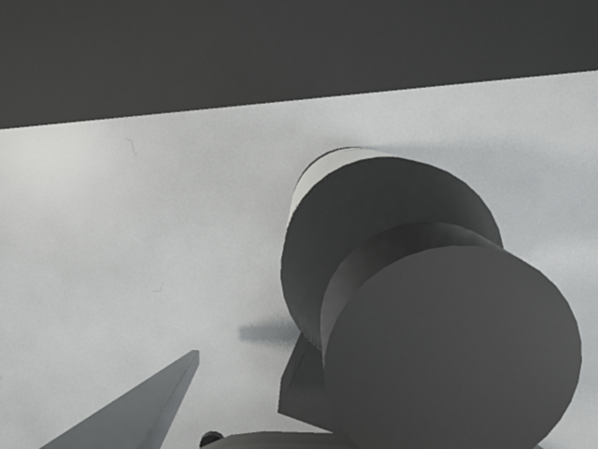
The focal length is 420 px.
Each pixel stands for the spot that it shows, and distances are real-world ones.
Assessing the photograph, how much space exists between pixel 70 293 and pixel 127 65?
93 millimetres

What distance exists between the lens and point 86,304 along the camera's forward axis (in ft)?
0.568

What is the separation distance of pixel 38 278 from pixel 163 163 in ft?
0.232

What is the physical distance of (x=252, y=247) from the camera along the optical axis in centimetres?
16.7

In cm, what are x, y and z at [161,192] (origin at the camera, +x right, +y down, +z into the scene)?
(-5.3, -1.2, 16.3)

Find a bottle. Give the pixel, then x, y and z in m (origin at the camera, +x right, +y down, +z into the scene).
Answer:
(423,309), at (0.014, 0.010, 0.048)

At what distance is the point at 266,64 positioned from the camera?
15.3 cm

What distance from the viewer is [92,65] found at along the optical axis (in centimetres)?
15.4

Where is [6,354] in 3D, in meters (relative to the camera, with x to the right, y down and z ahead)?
(-0.123, 0.055, 0.179)

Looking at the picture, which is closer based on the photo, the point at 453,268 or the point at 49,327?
the point at 453,268

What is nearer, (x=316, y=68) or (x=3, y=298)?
(x=316, y=68)

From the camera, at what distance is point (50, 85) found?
0.511ft

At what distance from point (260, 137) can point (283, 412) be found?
0.102 metres

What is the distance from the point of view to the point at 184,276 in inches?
6.70

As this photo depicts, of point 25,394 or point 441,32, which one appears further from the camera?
point 25,394

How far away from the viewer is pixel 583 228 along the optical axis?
164 mm

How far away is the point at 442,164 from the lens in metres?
0.159

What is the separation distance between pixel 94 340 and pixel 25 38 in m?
0.118
